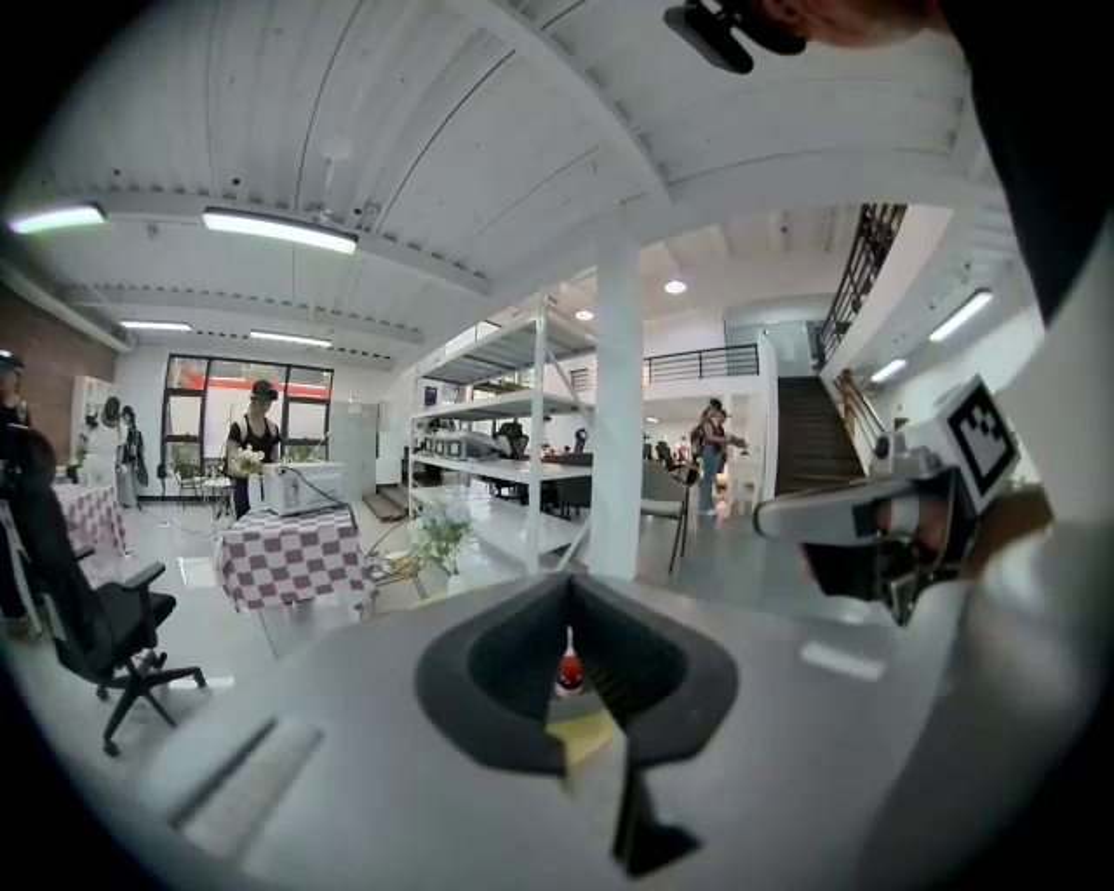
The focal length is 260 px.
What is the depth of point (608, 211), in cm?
151.5
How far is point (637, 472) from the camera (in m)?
1.555
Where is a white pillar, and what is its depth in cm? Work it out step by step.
Pixel: (617, 432)
Opposite edges: (597, 395), (640, 396)
Apparent size = √((640 − 597)² + (396 − 395)²) = 43 px
Real size ≈ 25.7 cm
Depth = focal length × real size ÷ apparent size = 260 × 25.7 ÷ 43 = 155.4 cm
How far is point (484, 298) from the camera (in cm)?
259.7
